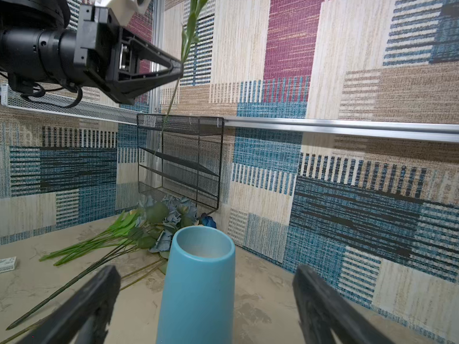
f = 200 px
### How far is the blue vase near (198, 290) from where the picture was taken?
About 19.1 centimeters

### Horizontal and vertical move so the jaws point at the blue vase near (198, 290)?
0.6 centimeters to the left; 9.9 centimeters down

